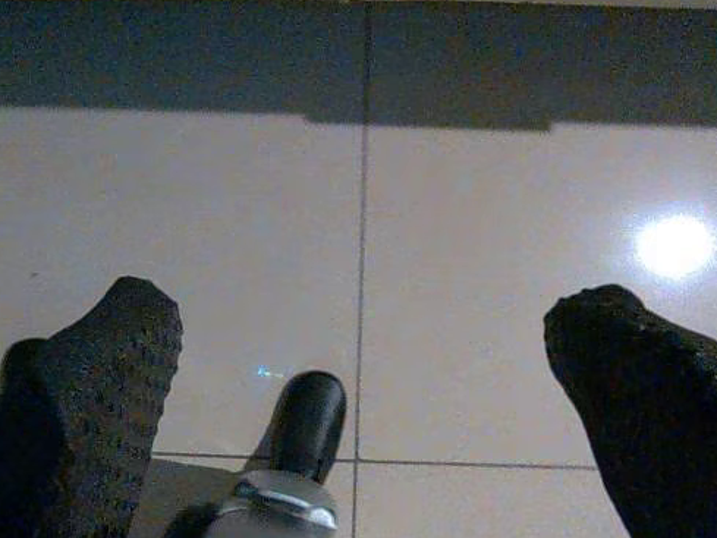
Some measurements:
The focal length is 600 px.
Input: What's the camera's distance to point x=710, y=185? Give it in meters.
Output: 0.668 m
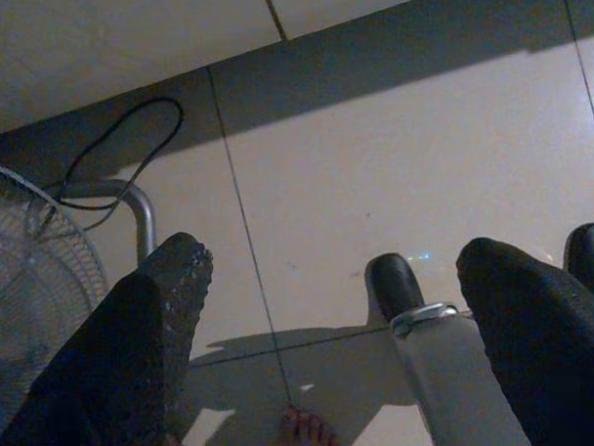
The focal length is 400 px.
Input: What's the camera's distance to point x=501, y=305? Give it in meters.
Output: 0.082 m
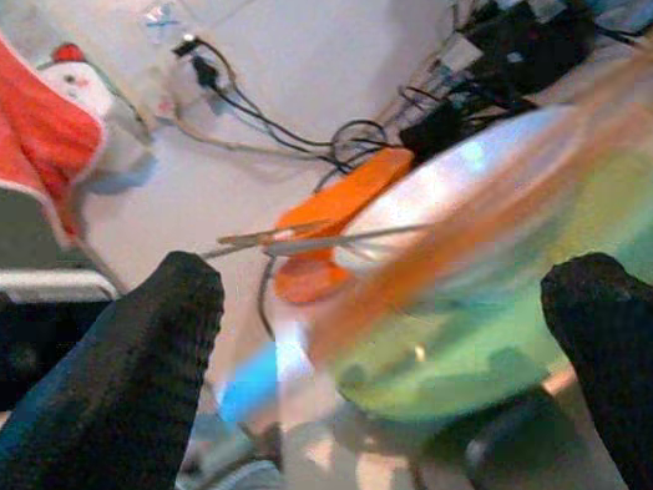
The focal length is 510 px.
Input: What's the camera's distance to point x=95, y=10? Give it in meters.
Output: 0.748 m
